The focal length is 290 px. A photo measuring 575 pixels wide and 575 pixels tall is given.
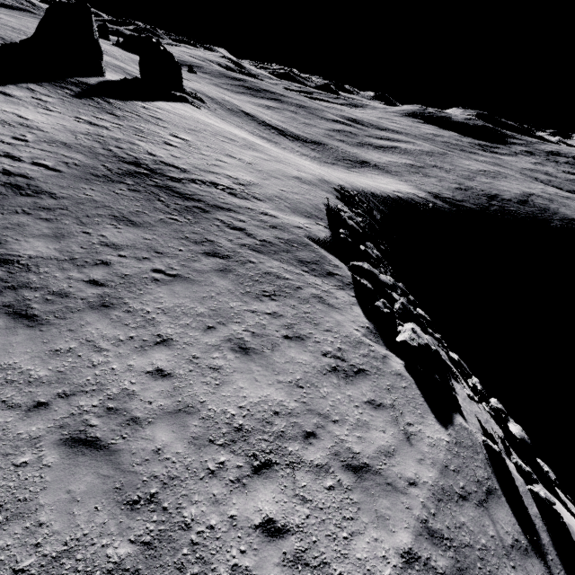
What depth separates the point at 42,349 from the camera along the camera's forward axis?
6895 mm

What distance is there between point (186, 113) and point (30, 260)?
3510cm

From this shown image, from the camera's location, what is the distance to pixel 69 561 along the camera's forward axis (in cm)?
438

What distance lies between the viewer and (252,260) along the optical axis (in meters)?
12.3

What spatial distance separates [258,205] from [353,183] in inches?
1069

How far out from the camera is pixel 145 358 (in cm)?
738

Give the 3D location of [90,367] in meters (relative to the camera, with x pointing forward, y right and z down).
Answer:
(6.83, -4.69, 1.91)

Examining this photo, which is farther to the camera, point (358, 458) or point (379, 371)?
point (379, 371)

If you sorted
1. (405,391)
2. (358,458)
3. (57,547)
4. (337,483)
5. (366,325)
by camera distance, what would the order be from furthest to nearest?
(366,325) → (405,391) → (358,458) → (337,483) → (57,547)

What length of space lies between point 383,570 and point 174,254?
10.7 m

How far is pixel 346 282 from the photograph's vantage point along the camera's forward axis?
44.3ft

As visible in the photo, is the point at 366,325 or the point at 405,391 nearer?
the point at 405,391

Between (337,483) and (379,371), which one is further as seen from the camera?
(379,371)

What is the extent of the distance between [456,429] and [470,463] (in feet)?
2.89

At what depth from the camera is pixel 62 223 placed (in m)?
10.9

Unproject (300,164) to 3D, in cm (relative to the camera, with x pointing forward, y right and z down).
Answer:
(3366, 153, -1436)

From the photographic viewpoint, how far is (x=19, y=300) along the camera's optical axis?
7816 millimetres

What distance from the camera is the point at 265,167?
81.5 feet

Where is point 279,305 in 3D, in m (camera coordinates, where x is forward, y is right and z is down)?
(10.42, -0.28, 0.64)

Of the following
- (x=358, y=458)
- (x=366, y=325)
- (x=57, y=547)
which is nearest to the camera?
(x=57, y=547)

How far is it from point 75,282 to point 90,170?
9.04m

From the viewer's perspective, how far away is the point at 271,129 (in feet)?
228

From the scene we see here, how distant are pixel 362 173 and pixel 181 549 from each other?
68.7m
